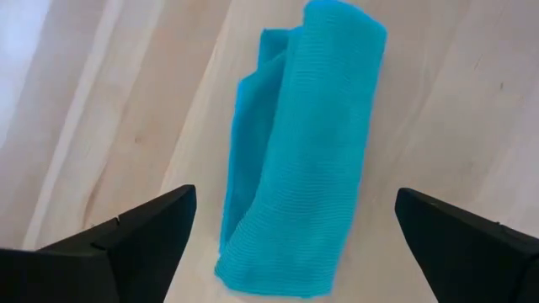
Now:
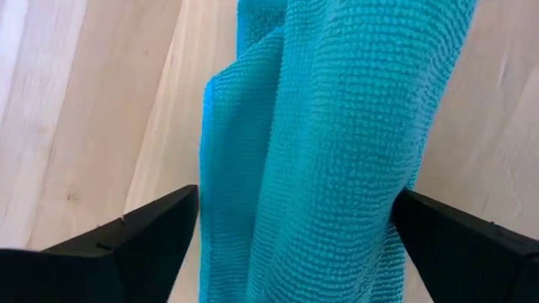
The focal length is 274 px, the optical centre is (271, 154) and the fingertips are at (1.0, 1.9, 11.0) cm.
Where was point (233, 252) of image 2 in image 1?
[246, 193]
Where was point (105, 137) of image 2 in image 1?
[166, 102]
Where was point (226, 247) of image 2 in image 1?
[242, 190]
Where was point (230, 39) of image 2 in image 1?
[254, 54]
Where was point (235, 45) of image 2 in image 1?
[257, 60]
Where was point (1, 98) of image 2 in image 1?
[95, 67]
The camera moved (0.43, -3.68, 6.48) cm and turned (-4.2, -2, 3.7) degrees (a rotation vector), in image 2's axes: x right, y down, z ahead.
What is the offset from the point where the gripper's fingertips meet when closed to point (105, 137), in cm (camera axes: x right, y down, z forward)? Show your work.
Same point in image 1: (166, 102)
Lens distortion: small
With the camera's turn undone = (166, 102) rotated by (4.2, 2, -3.7) degrees = (171, 88)
Disparity in x = 171 − 105 = 66 px
Pixels from centre = 171 − 271 = -100 px
Depth = (focal length × move right − pixels from centre × move ahead) ÷ disparity = (274 × 0.43 − (-100) × 6.48) ÷ 66 = (117.82 − (-648)) ÷ 66 = 765.82 ÷ 66 = 11.6 cm
Right of the camera = (x − centre x) × depth ÷ focal length = (105 − 271) × 11.6 ÷ 274 = -7.0 cm
Down from the camera = (y − centre y) × depth ÷ focal length = (137 − 154) × 11.6 ÷ 274 = -0.7 cm
Offset = (right, down, depth) − fingertips = (-7.0, -0.7, 11.6) − (1.0, 1.9, 11.0) = (-8.0, -2.6, 0.6) cm
If I closed now, would that point be between the fingertips? no
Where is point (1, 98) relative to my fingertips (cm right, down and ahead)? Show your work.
Same point in image 1: (95, 67)
Lens distortion: small
With the camera's turn undone = (95, 67) rotated by (4.2, 2, -3.7) degrees = (98, 58)
Disparity in x = 98 − 1 = 97 px
Pixels from centre = 98 − 271 = -173 px
Depth = (focal length × move right − pixels from centre × move ahead) ÷ disparity = (274 × 0.43 − (-173) × 6.48) ÷ 97 = (117.82 − (-1121.04)) ÷ 97 = 1238.86 ÷ 97 = 12.8 cm
Right of the camera ≈ -12.8 cm
Down from the camera ≈ -2.6 cm
Offset = (right, down, depth) − fingertips = (-12.8, -2.6, 12.8) − (1.0, 1.9, 11.0) = (-13.8, -4.5, 1.8) cm
If I closed now, would that point be between the fingertips? no
